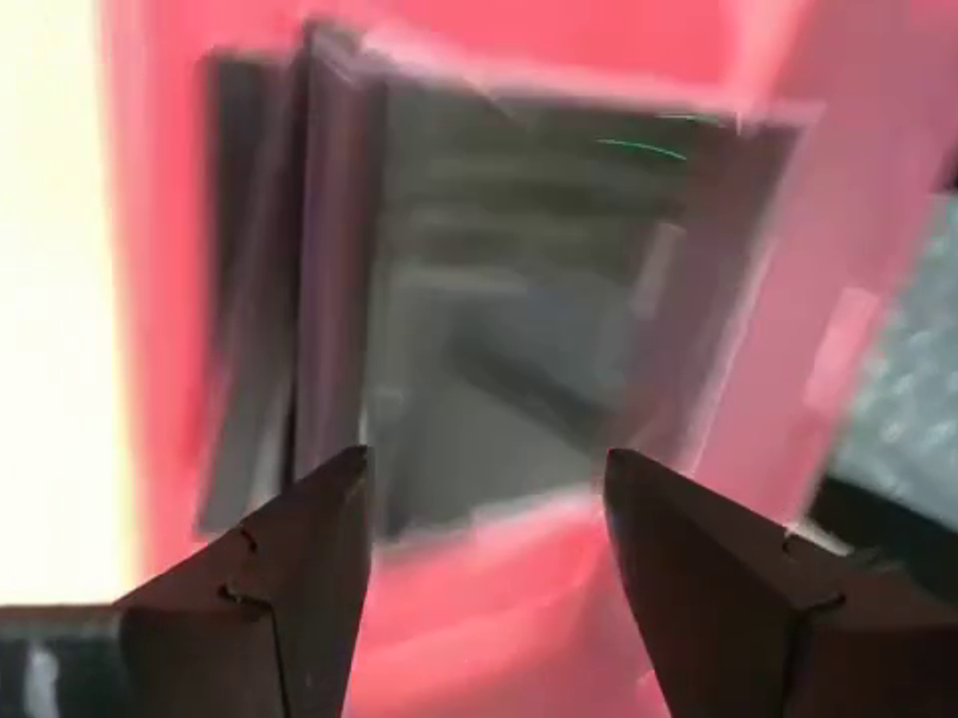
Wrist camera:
Moving straight along its axis, the tool tip reaches the level of the pink tray at column 873, row 238 after 7.2 cm.
Compared with the jaws, the pink tray at column 873, row 238 is off to the right.
In the gripper's frame, the pink tray at column 873, row 238 sits relative to its pointing line, up or down, at 2.9 cm up.
